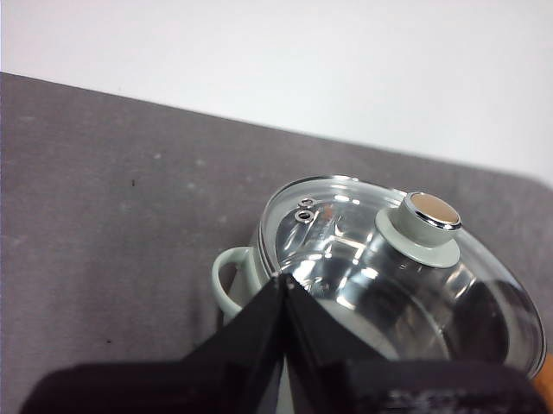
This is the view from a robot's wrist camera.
### How far sideways must you move the gripper to be aligned with the lid at pixel (448, 302)?
right by 6.5 inches

### What's the remaining forward stroke to the lid at pixel (448, 302)?
8.6 inches

### wrist view, fingers at the lid at pixel (448, 302), up or down?
down

